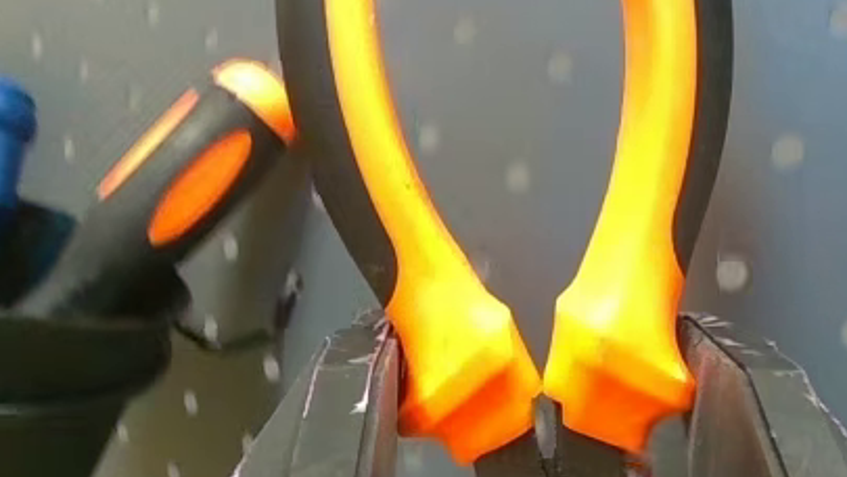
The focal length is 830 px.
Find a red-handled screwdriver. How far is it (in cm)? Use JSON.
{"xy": [185, 174], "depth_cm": 18.0}
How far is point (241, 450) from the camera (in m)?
0.230
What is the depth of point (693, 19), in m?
0.113
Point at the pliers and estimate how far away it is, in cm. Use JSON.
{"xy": [617, 377], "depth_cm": 12.0}
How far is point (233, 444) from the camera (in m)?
0.231
